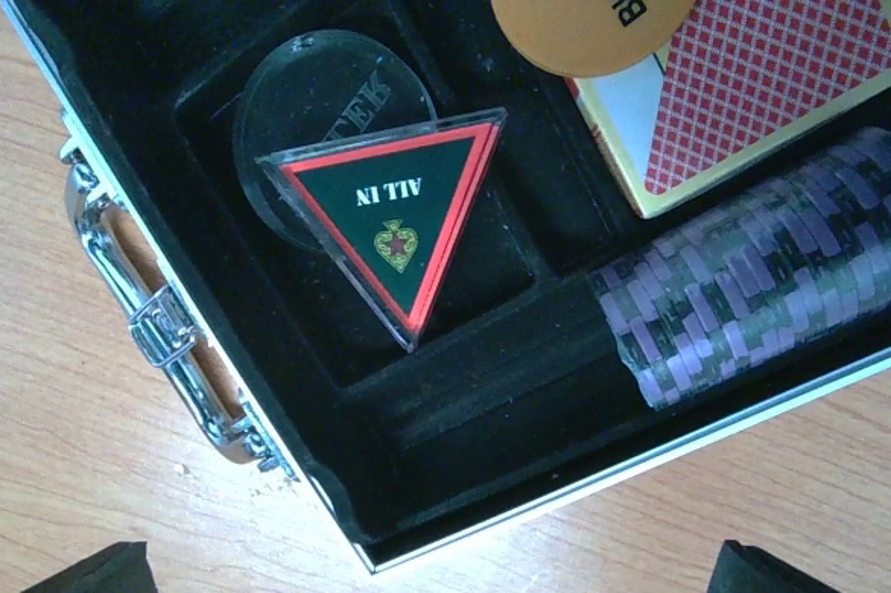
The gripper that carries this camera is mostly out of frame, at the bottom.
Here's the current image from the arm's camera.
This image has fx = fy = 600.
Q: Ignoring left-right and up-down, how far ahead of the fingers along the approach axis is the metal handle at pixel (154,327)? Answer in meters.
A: The metal handle at pixel (154,327): 0.112 meters.
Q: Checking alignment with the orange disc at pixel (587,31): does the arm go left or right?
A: That's right.
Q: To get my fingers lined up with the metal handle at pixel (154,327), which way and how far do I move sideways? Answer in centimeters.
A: Looks like 9.5 centimeters left.
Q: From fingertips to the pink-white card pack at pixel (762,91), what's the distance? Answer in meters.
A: approx 0.129 meters
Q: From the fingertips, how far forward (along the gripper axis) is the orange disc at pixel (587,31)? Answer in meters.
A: 0.087 meters forward.
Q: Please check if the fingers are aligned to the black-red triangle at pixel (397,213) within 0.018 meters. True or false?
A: false
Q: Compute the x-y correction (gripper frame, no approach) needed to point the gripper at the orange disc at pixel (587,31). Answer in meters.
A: To center the orange disc at pixel (587,31) on the tool axis, the gripper moves 0.034 meters right and 0.082 meters up.
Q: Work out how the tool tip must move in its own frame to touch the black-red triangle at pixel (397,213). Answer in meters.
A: It's 0.011 meters left, 0.038 meters up and 0.097 meters forward in the gripper's frame.
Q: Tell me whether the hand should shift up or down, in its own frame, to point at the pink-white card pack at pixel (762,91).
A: You'd move up.
